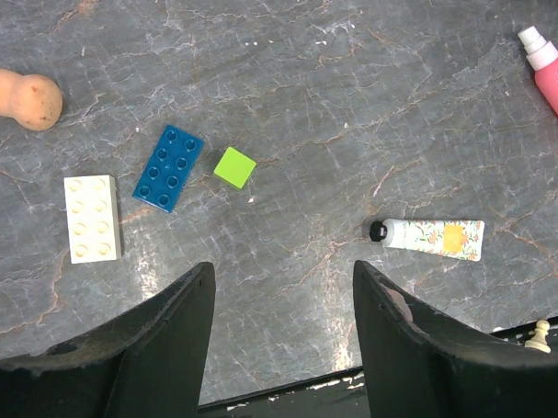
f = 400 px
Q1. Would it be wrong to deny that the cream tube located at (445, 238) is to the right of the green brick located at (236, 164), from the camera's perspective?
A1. yes

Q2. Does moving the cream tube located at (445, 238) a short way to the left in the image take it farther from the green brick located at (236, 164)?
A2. no

